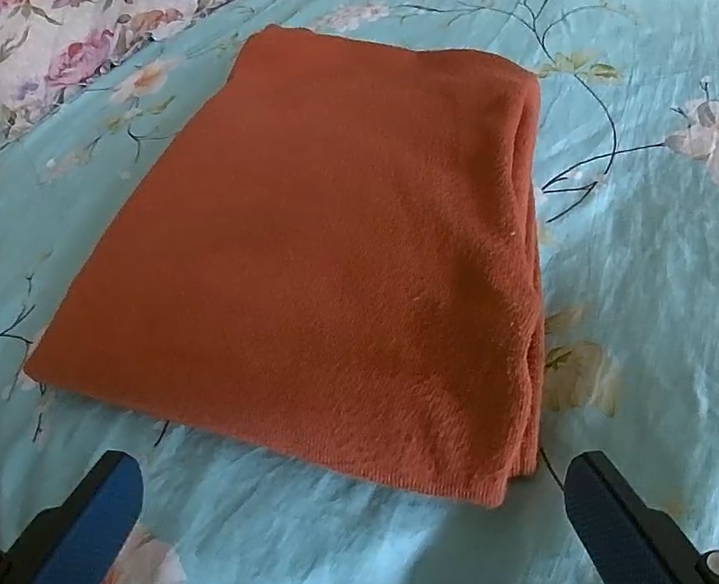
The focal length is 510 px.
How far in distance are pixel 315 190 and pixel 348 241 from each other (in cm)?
4.2

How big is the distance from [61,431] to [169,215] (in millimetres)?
125

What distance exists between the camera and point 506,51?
1.192 feet

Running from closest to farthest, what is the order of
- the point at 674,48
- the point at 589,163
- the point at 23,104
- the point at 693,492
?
the point at 693,492 → the point at 589,163 → the point at 674,48 → the point at 23,104

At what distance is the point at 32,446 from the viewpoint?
0.207 metres

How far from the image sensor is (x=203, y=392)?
0.185m

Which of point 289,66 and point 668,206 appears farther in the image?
point 289,66

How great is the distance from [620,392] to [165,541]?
184mm

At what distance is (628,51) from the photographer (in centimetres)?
33.5

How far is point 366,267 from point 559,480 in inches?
4.41

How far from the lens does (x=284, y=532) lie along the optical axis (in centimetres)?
16.8

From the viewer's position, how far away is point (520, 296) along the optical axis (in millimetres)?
179

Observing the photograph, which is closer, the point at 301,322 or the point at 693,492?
the point at 693,492

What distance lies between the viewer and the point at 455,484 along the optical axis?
14.7cm

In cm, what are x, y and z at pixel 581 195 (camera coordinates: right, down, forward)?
(12.4, -5.5, 26.2)

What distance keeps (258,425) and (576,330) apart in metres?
0.136

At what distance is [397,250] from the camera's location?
0.210m

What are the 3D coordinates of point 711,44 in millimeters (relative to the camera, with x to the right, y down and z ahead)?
(297, -212, 313)

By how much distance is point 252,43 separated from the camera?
1.201 feet

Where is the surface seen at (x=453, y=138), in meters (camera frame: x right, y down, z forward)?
(0.049, -0.080, 0.253)

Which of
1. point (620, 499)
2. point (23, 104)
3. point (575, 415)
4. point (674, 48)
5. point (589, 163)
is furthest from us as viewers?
point (23, 104)

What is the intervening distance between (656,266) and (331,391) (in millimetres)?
162

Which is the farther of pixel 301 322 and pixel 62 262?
pixel 62 262
